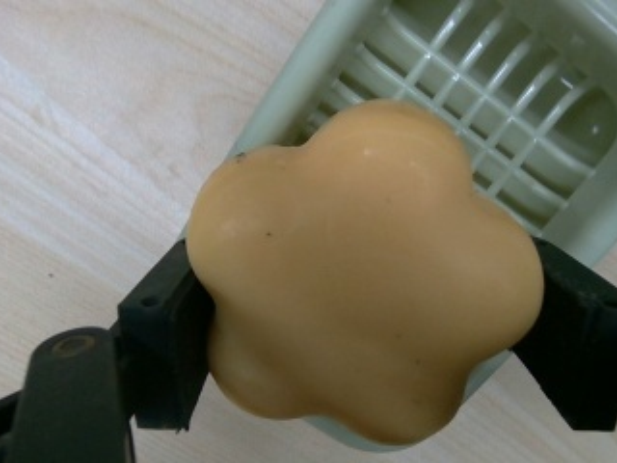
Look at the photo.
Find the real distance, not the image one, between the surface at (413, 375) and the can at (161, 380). not in the image
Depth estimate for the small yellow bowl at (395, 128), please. not found
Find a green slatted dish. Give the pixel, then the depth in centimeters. (592, 116), 12cm
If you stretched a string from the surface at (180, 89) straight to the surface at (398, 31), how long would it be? about 7cm
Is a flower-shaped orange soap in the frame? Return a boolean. true
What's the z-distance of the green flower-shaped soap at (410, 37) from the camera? can't see any green flower-shaped soap
